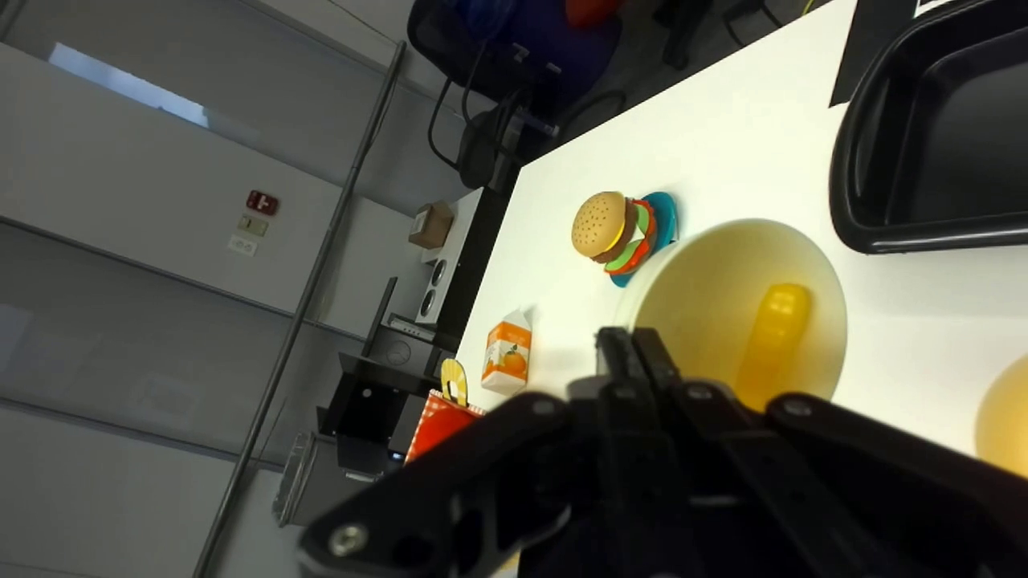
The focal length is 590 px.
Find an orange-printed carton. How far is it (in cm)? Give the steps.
Location: (508, 343)
Endpoints: (502, 393), (513, 311)
Apparent size = √((513 − 502)² + (393 − 311)²) = 83 px
True size ≈ 10.1 cm
Distance from the camera = focal length × true size / apparent size = 590 × 10.1 / 83 = 71.8 cm
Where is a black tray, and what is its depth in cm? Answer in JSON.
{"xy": [929, 157], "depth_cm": 34.7}
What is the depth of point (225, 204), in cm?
253.4
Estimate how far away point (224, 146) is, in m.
2.540
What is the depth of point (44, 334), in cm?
231.8
